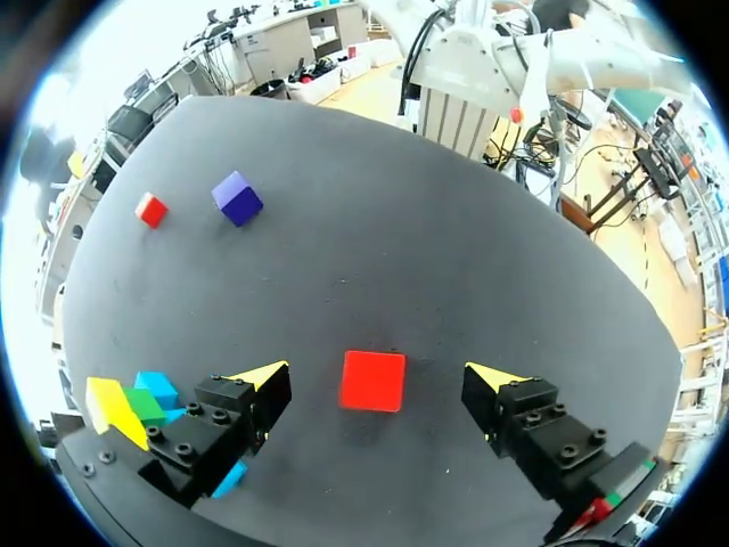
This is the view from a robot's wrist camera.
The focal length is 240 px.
Looking through the camera, the red cube at 374,380 is about 11 centimeters away.
Looking through the camera, point 260,318 is about 16 centimeters away.
Looking through the camera, point 359,396 is about 11 centimeters away.
Looking through the camera, point 401,368 is about 11 centimeters away.
Looking through the camera, point 410,433 is about 13 centimeters away.
Looking through the camera, point 476,135 is about 41 centimeters away.
A straight line from point 260,318 to the red cube at 374,380 would be 9 centimeters long.
